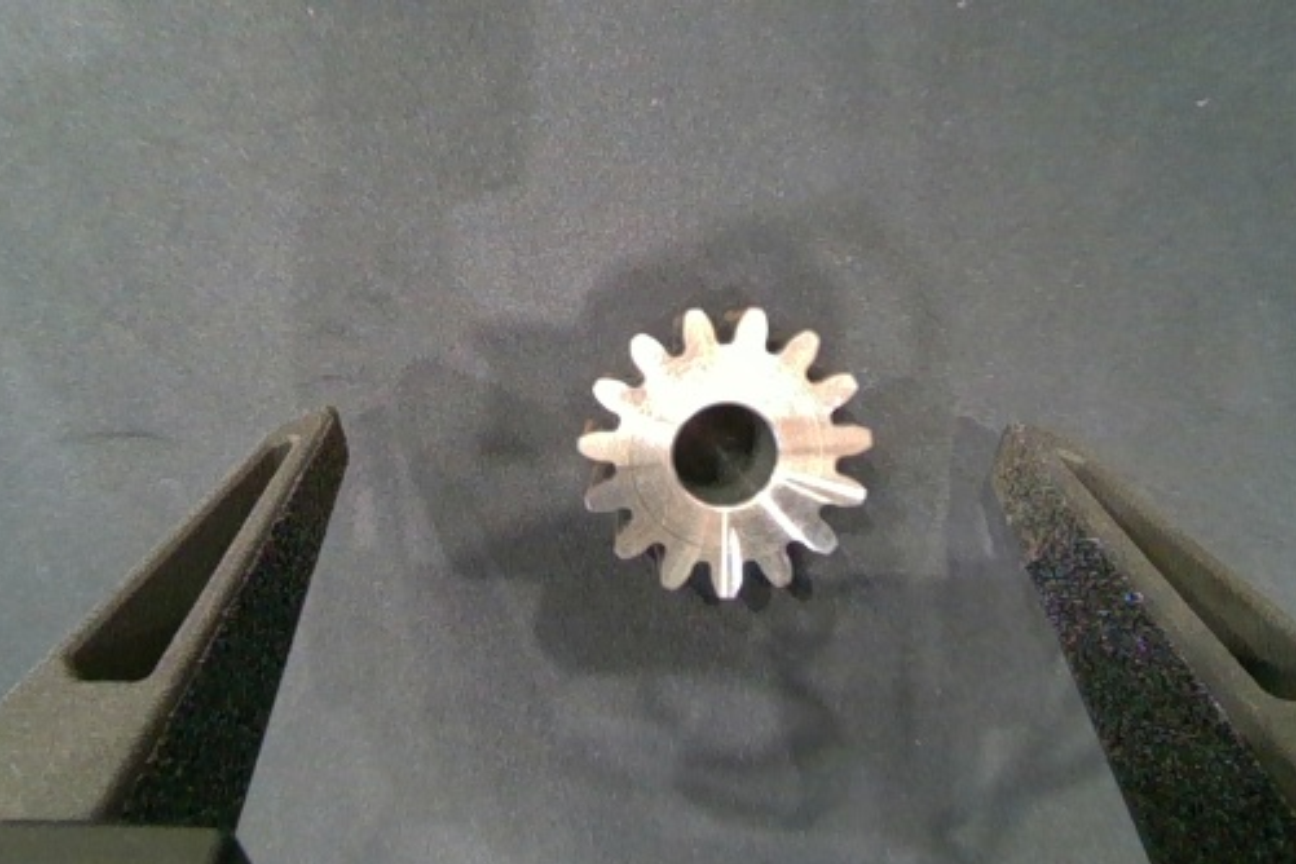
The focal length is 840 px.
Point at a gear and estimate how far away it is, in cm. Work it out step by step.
Location: (723, 448)
Edges: (591, 458), (870, 447)
Size in the image = √((870 − 591)² + (458 − 447)²) = 279 px
Actual size ≈ 4.1 cm
Depth = focal length × actual size / size in the image = 840 × 4.1 / 279 = 12.3 cm
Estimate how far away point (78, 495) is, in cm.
14.7
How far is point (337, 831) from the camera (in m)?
0.16
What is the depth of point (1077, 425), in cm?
14.4
